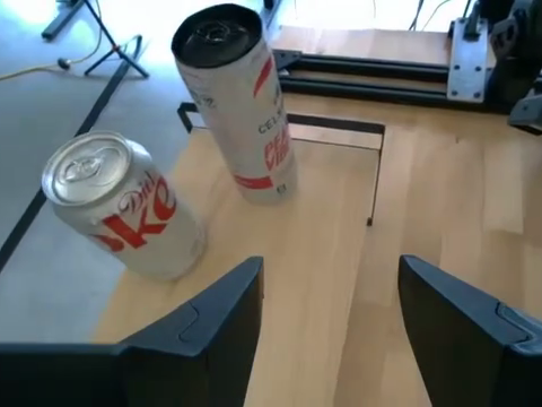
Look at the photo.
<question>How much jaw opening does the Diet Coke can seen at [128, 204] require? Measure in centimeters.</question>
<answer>6.4 cm</answer>
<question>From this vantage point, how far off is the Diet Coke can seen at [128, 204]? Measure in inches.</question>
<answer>8.8 in</answer>
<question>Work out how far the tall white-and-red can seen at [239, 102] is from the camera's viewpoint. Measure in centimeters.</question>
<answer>21.4 cm</answer>
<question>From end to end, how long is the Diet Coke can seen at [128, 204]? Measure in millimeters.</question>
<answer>132 mm</answer>
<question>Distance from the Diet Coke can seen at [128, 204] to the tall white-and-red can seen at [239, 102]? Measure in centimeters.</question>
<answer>9.2 cm</answer>
